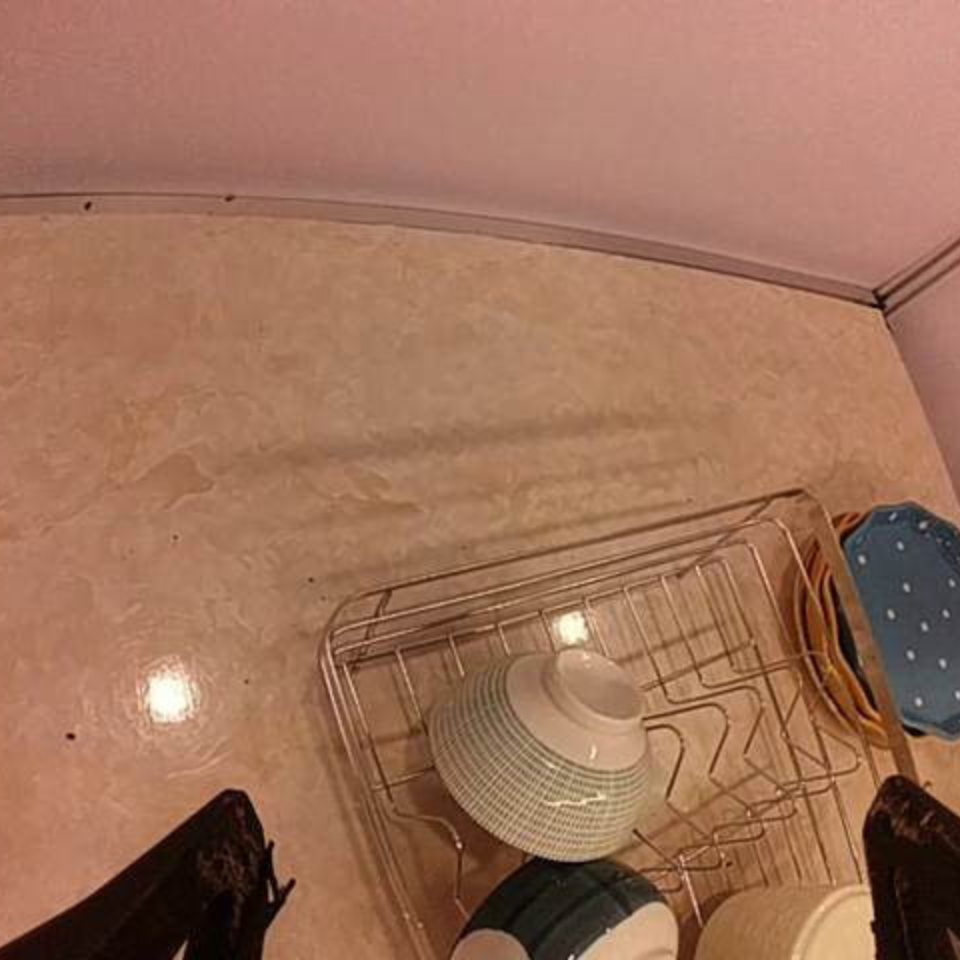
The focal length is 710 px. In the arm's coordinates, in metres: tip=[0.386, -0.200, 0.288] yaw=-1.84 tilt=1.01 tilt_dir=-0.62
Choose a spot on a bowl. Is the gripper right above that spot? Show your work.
Bowl: pixel (537, 739)
Spot straight below the gripper: (297, 807)
Error right in the image ≈ 0.080 m
Error up in the image ≈ 0.033 m
Image right, in the arm's axes = (cos(yaw), sin(yaw)) = (cos(-1.84), sin(-1.84)) = (-0.266, -0.964)
Image up, in the arm's axes = (-sin(yaw), cos(yaw)) = (0.964, -0.266)
Move = error right × image right + error up × image up = 0.080 × (-0.266, -0.964) + 0.033 × (0.964, -0.266) = (0.011, -0.086) m
Goal = tip + move = (0.386, -0.200) + (0.011, -0.086) = (0.397, -0.286) m
Distance to move = √(0.011² + (-0.086)²) = 0.087 m
Lined up (within 0.02 m)? 0.087 ≥ 0.02, so no
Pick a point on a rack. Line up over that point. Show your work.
Rack: pixel (767, 781)
Spot straight below the gripper: (297, 807)
Error right in the image ≈ 0.313 m
Error up in the image ≈ 0.016 m
Image right, in the arm's axes = (cos(yaw), sin(yaw)) = (cos(-1.84), sin(-1.84)) = (-0.266, -0.964)
Image up, in the arm's axes = (-sin(yaw), cos(yaw)) = (0.964, -0.266)
Move = error right × image right + error up × image up = 0.313 × (-0.266, -0.964) + 0.016 × (0.964, -0.266) = (-0.068, -0.306) m
Goal = tip + move = (0.386, -0.200) + (-0.068, -0.306) = (0.318, -0.506) m
Distance to move = √((-0.068)² + (-0.306)²) = 0.313 m
Lined up before the move (within 0.02 m)? 0.313 ≥ 0.02, so no
